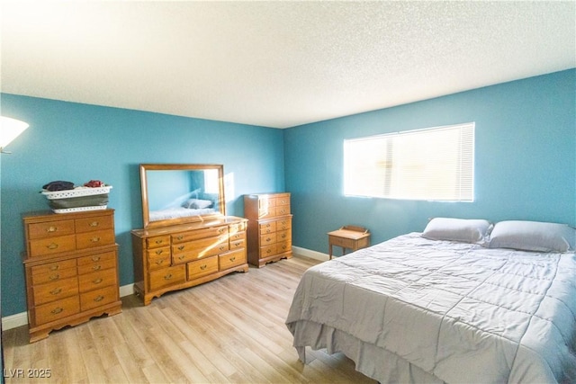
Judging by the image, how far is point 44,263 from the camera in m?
2.41

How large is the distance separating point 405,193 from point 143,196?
3.53m

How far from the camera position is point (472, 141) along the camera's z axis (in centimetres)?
296

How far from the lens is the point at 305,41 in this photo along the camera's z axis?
69.7 inches

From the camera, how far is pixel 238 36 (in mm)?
1670

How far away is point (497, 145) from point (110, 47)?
366 cm

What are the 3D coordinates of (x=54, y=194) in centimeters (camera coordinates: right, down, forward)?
(-226, 3, 250)

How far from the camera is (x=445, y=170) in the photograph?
3.19 m

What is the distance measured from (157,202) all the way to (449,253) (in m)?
3.52

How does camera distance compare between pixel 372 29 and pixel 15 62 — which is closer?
pixel 372 29

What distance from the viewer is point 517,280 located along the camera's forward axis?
5.82 ft

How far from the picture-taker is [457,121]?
3.03 m

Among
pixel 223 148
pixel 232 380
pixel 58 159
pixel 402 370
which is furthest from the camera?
pixel 223 148

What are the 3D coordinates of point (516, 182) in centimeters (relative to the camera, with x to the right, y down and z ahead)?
(238, -10, 269)

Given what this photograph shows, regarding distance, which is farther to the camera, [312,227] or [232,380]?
[312,227]

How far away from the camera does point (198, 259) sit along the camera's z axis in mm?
3445

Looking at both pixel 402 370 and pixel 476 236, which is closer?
pixel 402 370

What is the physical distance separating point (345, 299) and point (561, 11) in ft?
7.14

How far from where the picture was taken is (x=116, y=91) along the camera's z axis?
2658 mm

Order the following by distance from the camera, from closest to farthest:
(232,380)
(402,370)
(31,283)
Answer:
(402,370) < (232,380) < (31,283)

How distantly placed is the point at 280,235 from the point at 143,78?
10.1 ft

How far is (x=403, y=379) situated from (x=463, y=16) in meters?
2.15

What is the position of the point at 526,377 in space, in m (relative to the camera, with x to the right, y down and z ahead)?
(0.99, 0.77, 1.07)
